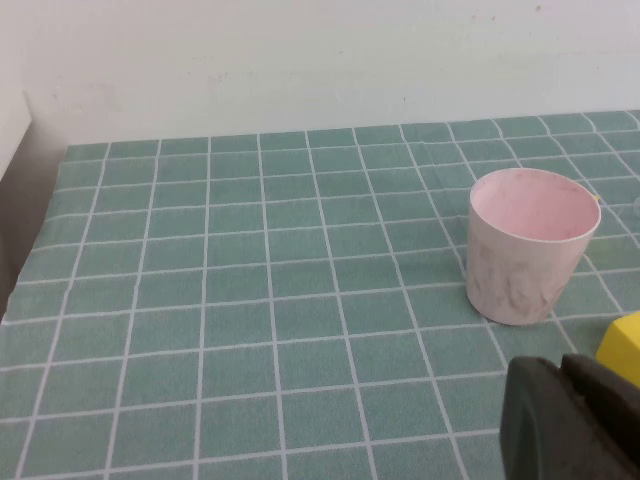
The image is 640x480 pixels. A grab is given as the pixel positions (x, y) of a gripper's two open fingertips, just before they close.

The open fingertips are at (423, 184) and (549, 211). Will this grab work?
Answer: No

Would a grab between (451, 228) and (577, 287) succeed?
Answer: Yes

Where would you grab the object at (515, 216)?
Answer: [[457, 220], [597, 253]]

